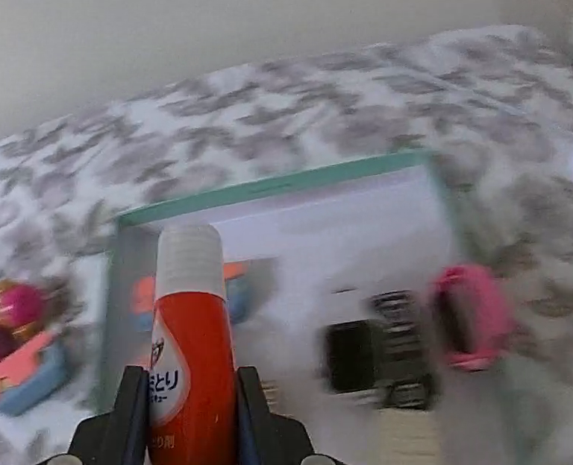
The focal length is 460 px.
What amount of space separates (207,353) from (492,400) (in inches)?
7.95

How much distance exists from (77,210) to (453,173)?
32.0 cm

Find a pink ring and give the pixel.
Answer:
(479, 318)

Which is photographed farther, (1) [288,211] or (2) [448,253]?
(1) [288,211]

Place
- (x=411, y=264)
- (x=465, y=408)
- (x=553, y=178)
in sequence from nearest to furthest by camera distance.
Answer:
(x=465, y=408), (x=411, y=264), (x=553, y=178)

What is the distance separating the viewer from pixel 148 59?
462mm

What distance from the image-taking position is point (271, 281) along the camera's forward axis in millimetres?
306

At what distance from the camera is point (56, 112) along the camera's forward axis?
1.616 feet

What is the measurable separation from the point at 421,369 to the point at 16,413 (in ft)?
0.881

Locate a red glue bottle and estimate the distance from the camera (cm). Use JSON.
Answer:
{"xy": [189, 369], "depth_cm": 10.3}

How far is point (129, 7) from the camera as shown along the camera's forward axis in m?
0.415

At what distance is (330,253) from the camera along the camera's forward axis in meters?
0.311

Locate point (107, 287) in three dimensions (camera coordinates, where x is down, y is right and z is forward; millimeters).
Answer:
(37, -120, 291)

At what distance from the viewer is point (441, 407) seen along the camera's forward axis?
23.9 cm

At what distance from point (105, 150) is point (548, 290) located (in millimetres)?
404

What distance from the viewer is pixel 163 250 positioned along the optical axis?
4.87 inches

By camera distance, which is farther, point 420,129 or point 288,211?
point 420,129

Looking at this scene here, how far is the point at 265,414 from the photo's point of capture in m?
0.097

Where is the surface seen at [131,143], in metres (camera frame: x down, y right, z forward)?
(-0.088, -0.147, 0.421)
